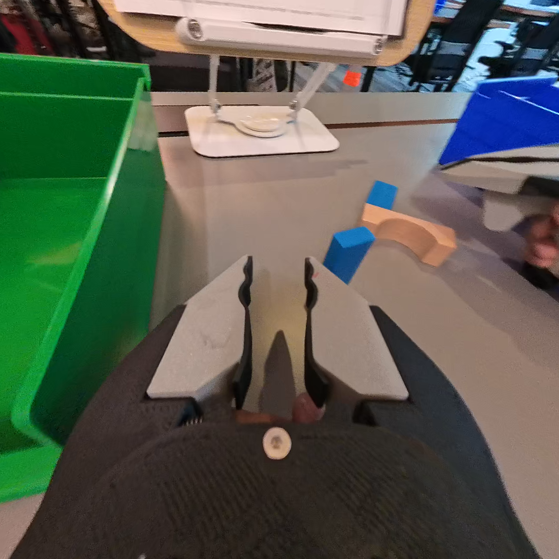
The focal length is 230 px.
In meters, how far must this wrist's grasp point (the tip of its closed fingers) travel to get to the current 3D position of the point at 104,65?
0.23

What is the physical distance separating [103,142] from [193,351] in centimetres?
27.6

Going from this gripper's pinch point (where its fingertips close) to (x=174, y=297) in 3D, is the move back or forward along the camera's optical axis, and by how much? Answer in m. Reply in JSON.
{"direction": "forward", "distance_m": 0.040}

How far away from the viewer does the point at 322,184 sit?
12.31 inches

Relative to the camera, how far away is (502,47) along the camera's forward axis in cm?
247.4

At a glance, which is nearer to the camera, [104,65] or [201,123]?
[104,65]

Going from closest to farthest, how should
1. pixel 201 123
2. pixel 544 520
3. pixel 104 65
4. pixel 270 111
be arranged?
pixel 544 520
pixel 104 65
pixel 201 123
pixel 270 111

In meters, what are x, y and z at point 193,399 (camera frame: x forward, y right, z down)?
(0.062, -0.023, 0.032)

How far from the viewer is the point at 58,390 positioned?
6.8 cm

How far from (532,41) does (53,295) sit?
13.690 ft

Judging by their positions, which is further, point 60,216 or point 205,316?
point 60,216

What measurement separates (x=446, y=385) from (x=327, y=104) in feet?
1.88

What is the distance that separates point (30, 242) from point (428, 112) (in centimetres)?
71.7

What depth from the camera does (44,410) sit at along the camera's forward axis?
6.3 centimetres

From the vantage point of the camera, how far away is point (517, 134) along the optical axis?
28.6 cm

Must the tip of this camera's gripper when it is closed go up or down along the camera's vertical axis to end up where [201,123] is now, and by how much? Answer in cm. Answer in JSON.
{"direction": "up", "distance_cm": 23.0}

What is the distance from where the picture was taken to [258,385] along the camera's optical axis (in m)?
0.16

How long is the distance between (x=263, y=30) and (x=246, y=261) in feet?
0.78

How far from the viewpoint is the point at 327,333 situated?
0.268 feet

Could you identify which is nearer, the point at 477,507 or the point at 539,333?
the point at 477,507

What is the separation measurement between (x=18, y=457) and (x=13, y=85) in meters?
0.29

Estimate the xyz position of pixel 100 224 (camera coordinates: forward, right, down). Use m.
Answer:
(0.096, -0.073, -0.022)

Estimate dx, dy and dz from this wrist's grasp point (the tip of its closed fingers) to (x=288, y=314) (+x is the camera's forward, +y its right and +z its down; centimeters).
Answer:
(4.2, 0.8, 4.3)

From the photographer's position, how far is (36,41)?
1.00 m

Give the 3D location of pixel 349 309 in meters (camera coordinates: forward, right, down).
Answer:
(0.092, 0.027, 0.012)

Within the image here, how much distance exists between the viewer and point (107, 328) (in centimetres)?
10.2

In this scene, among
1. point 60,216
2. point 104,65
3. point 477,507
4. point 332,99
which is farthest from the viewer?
point 332,99
